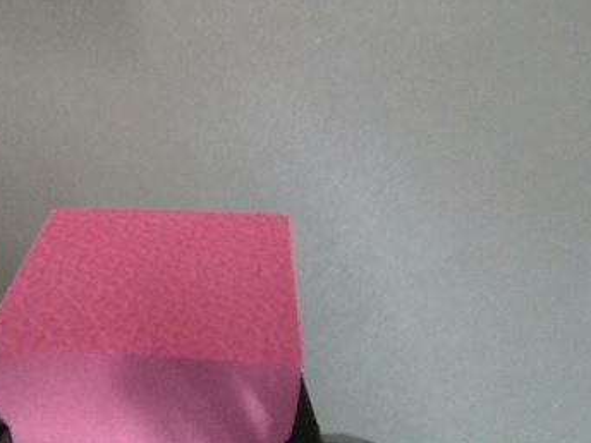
Identify the one closer to the camera: the red block seen at (152, 385) or the spot at (11, 107). red block seen at (152, 385)
How far away from the viewer does the spot at (414, 224) sit? In mm, please. 417
How much distance separates the camera from the spot at (416, 35)? In mm, please. 374
What's the range from the camera to the spot at (485, 110)? In mm, please. 397
Give the depth of the spot at (392, 431) relative to the camera. In mm, please. 472
Let me know the depth of the spot at (493, 263). In mm, please. 435
depth of the spot at (11, 189)
In mm, please. 369
